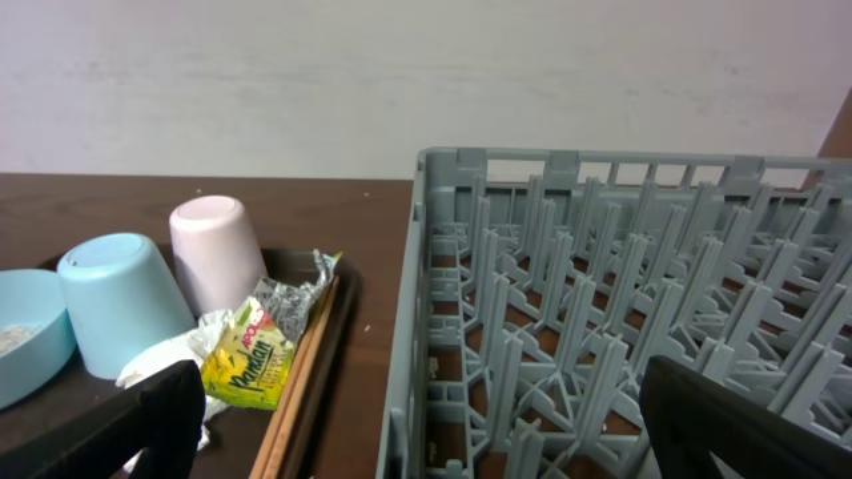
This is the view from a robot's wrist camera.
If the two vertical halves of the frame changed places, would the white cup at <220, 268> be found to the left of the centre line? no
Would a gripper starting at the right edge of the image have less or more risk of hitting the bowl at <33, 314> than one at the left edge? less
